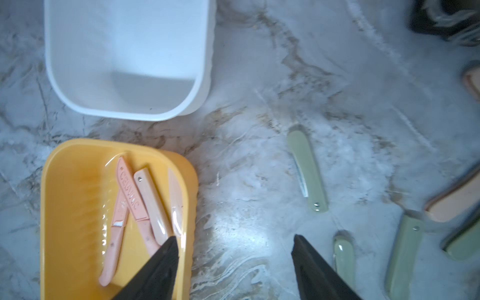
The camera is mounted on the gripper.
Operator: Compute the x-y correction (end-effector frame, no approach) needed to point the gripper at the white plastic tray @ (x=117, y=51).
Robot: Correction is 0.164 meters to the left and 0.096 meters up.
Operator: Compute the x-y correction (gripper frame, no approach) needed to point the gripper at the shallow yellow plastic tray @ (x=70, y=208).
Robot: The alignment correction needed for the shallow yellow plastic tray @ (x=70, y=208) in the end effector's frame is 0.206 meters to the left and 0.064 meters down.
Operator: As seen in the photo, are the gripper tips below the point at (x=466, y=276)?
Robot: Nope.
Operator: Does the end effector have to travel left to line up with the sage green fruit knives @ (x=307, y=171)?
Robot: Nope
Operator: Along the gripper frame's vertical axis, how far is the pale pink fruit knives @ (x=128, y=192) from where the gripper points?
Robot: The up/down offset of the pale pink fruit knives @ (x=128, y=192) from the tool axis, in the end effector's frame, is 0.060 meters down.
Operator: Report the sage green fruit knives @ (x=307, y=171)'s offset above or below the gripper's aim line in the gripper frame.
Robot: In the end effector's frame, the vertical correction needed to align with the sage green fruit knives @ (x=307, y=171) is 0.023 meters down.
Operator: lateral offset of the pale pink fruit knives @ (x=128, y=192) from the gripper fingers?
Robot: Should be 0.146 meters to the left.
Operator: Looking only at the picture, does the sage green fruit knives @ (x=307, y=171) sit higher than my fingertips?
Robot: Yep.
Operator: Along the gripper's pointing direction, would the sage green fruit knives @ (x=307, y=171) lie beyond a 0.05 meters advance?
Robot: Yep
